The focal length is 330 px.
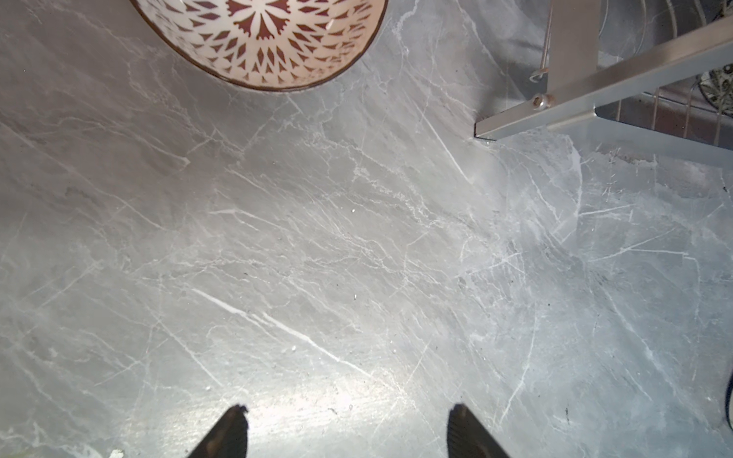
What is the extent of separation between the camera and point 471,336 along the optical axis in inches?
9.79

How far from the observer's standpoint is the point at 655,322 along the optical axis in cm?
32.9

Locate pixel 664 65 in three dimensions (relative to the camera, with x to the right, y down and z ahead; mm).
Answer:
(120, -61, 140)

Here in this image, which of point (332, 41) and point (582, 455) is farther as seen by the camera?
point (582, 455)

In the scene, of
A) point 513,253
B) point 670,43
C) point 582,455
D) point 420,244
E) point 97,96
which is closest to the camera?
point 670,43

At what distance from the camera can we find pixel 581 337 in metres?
0.29

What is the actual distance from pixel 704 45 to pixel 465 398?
8.81 inches

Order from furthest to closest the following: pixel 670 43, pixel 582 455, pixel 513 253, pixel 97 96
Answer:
pixel 582 455 > pixel 513 253 > pixel 97 96 > pixel 670 43

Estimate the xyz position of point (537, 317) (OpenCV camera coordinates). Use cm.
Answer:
(13.8, 6.8, 27.3)

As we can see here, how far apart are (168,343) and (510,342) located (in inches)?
9.48

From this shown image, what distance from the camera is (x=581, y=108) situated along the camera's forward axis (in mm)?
184

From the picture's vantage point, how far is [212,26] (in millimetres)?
163

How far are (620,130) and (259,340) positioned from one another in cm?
24.4

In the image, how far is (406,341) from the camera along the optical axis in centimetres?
22.8

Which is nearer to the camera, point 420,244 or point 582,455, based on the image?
point 420,244

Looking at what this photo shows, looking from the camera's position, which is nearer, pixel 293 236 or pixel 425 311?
pixel 293 236

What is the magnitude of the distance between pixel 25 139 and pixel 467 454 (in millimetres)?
219

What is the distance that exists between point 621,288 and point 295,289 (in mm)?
296

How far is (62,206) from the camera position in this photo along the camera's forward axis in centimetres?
15.5

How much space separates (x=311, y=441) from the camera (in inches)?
8.08

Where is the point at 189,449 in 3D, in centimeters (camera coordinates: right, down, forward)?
(-10.1, 11.8, 17.9)

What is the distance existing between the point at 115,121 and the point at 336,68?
0.381 feet

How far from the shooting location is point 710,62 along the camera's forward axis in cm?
13.5
